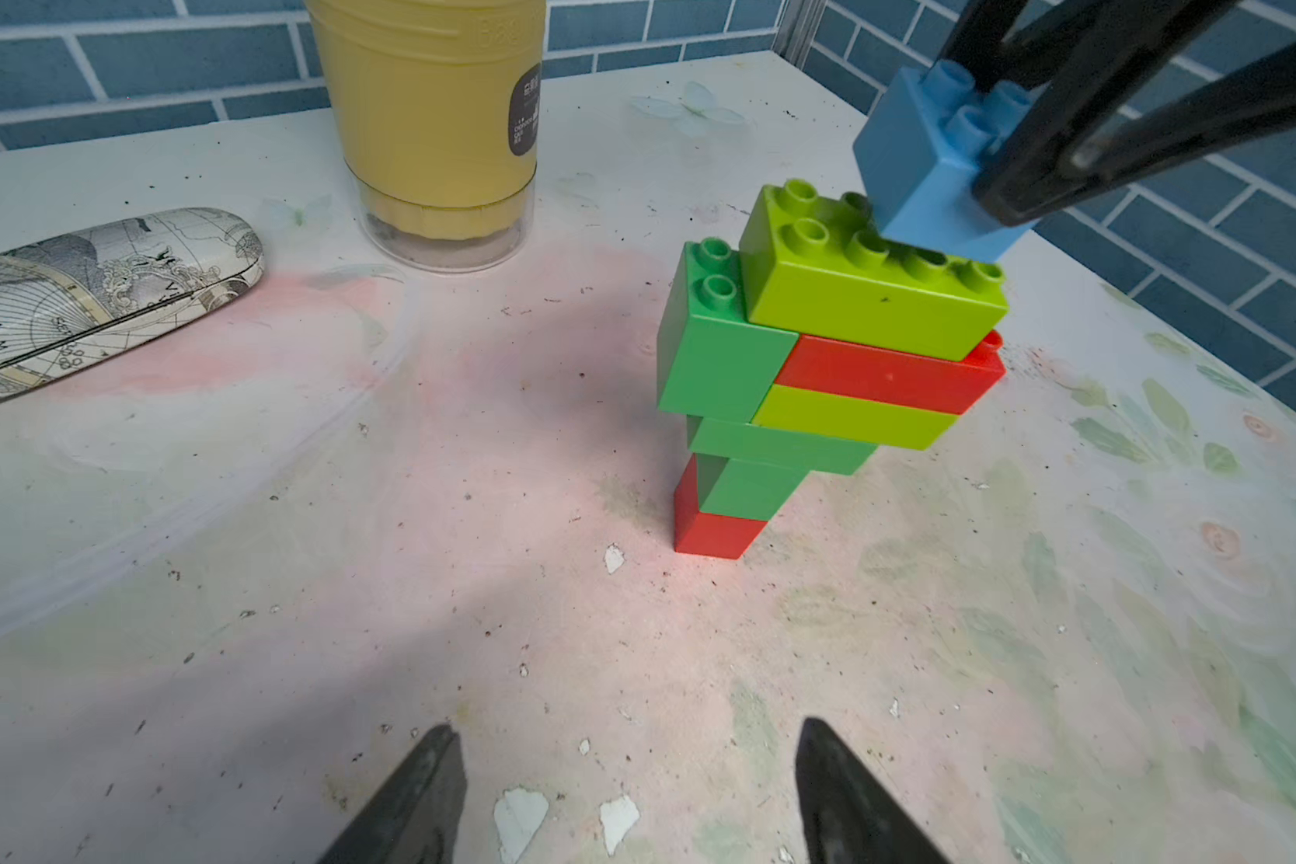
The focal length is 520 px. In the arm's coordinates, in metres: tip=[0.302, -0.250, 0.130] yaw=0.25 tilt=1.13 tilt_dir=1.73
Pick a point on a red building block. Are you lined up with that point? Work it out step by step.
Red building block: at (827, 360)
Going straight down, the gripper lands at: (563, 791)
Error right in the image ≈ 0.054 m
Error up in the image ≈ 0.084 m
Image right, in the arm's axes = (cos(yaw), sin(yaw)) = (cos(0.25), sin(0.25)) = (0.969, 0.247)
Image up, in the arm's axes = (-sin(yaw), cos(yaw)) = (-0.247, 0.969)
Move = error right × image right + error up × image up = 0.054 × (0.969, 0.247) + 0.084 × (-0.247, 0.969) = (0.032, 0.095) m
Target = tip + move = (0.302, -0.250) + (0.032, 0.095) = (0.334, -0.155) m
Distance to move = √(0.032² + 0.095²) = 0.100 m
Lined up (within 0.02 m)? 0.100 ≥ 0.02, so no
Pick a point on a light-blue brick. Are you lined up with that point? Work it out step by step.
Light-blue brick: at (924, 166)
Going straight down, the gripper lands at: (563, 791)
Error right in the image ≈ 0.046 m
Error up in the image ≈ 0.081 m
Image right, in the arm's axes = (cos(yaw), sin(yaw)) = (cos(0.25), sin(0.25)) = (0.969, 0.247)
Image up, in the arm's axes = (-sin(yaw), cos(yaw)) = (-0.247, 0.969)
Move = error right × image right + error up × image up = 0.046 × (0.969, 0.247) + 0.081 × (-0.247, 0.969) = (0.025, 0.090) m
Target = tip + move = (0.302, -0.250) + (0.025, 0.090) = (0.327, -0.160) m
Distance to move = √(0.025² + 0.090²) = 0.093 m
Lined up (within 0.02 m)? 0.093 ≥ 0.02, so no
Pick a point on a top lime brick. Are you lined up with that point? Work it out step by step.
Top lime brick: at (865, 295)
Going straight down, the gripper lands at: (563, 791)
Error right in the image ≈ 0.052 m
Error up in the image ≈ 0.083 m
Image right, in the arm's axes = (cos(yaw), sin(yaw)) = (cos(0.25), sin(0.25)) = (0.969, 0.247)
Image up, in the arm's axes = (-sin(yaw), cos(yaw)) = (-0.247, 0.969)
Move = error right × image right + error up × image up = 0.052 × (0.969, 0.247) + 0.083 × (-0.247, 0.969) = (0.030, 0.093) m
Target = tip + move = (0.302, -0.250) + (0.030, 0.093) = (0.332, -0.157) m
Distance to move = √(0.030² + 0.093²) = 0.098 m
Lined up (within 0.02 m)? 0.098 ≥ 0.02, so no
